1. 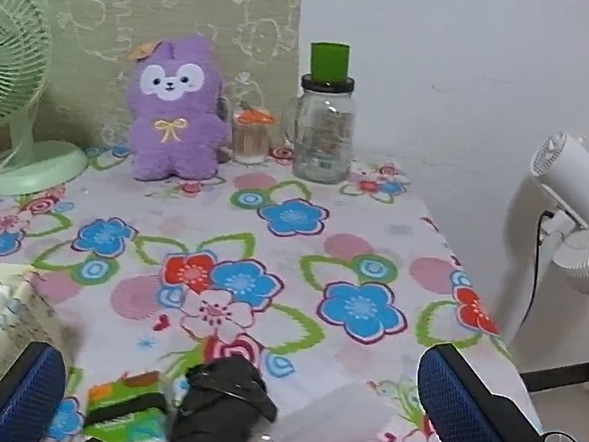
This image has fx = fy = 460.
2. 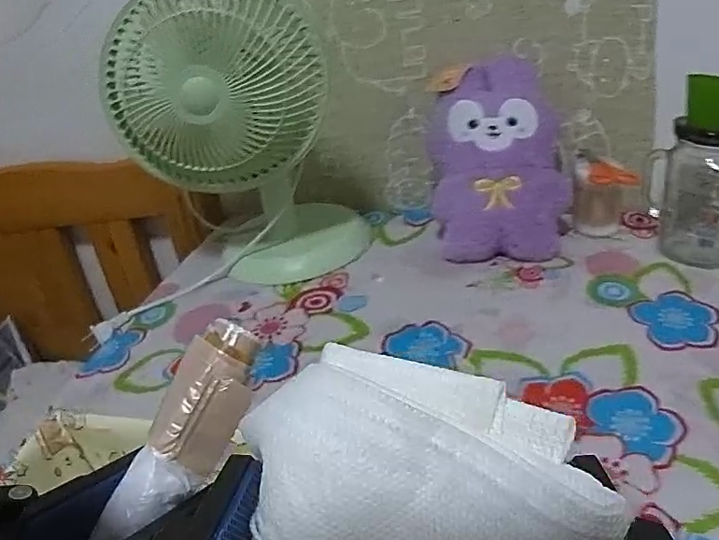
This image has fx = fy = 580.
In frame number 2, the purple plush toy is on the right.
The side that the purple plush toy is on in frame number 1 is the left.
